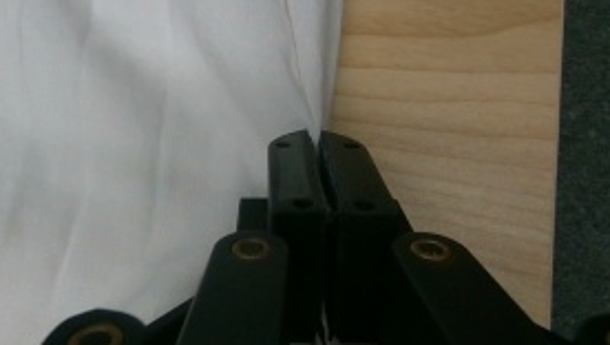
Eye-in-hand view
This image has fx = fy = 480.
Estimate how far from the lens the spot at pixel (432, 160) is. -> 0.130 metres
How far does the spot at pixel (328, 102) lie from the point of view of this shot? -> 0.121 metres
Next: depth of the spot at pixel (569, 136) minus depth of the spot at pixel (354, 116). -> 0.790 metres
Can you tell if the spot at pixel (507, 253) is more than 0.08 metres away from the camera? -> yep
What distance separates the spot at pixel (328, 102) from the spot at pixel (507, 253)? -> 0.057 metres
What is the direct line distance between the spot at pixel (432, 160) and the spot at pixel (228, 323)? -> 0.086 metres
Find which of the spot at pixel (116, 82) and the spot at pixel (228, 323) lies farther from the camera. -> the spot at pixel (116, 82)
